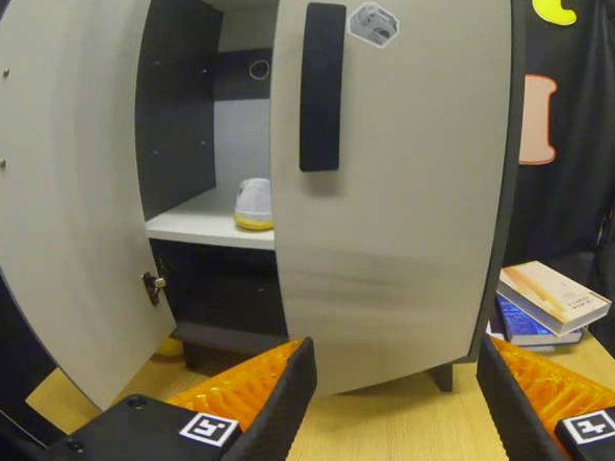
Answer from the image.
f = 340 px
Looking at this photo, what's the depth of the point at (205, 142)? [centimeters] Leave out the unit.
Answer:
64.7
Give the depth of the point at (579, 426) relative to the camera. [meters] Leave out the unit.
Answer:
0.050
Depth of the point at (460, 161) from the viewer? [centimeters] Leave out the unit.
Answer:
29.3
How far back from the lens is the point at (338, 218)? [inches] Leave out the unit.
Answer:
11.8
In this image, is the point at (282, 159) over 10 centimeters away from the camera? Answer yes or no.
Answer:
Yes.
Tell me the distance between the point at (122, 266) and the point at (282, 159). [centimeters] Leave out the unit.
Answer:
29.5
